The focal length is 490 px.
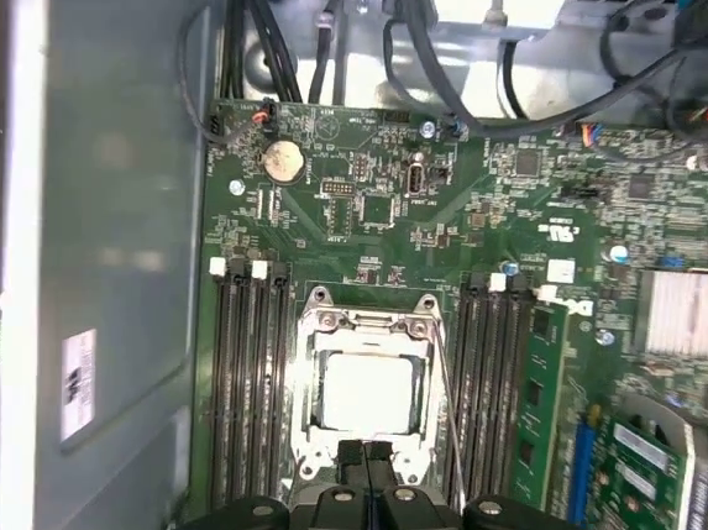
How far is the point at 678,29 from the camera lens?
20.3 centimetres

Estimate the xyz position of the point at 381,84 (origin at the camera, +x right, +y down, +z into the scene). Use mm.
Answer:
(14, -95, 260)

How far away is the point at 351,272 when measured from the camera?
0.251 meters

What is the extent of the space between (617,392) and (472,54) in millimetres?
192

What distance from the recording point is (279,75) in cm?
25.5

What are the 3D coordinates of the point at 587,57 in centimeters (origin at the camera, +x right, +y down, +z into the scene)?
(12.2, -10.9, 26.1)

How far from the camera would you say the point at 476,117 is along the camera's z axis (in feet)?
0.807

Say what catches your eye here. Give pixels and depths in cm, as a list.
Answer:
- motherboard (351, 193): 24.9 cm
- thin lever (449, 398): 25.3 cm
- cpu cover (368, 330): 24.8 cm

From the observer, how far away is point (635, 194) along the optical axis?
0.252 meters

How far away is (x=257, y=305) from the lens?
24.8 cm

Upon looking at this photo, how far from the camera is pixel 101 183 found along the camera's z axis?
145mm

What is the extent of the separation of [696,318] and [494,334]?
9.9 centimetres

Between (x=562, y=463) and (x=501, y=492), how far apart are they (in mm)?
36

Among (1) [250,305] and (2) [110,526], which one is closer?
(2) [110,526]

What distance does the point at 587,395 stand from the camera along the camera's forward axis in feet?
0.844

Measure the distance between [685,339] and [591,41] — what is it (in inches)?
6.32

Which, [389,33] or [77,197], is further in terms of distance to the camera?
[389,33]
